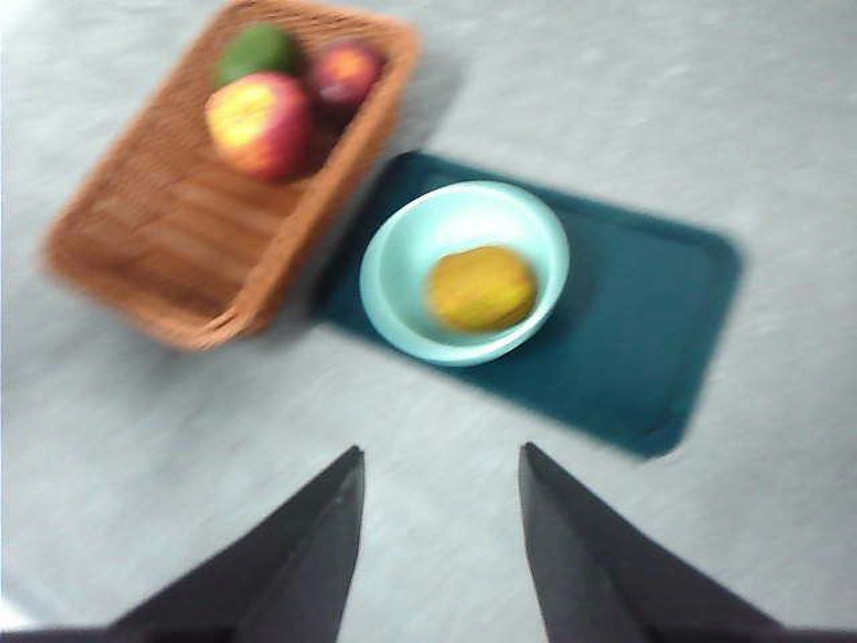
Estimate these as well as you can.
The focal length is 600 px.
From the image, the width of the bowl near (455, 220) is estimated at 12.8 cm.
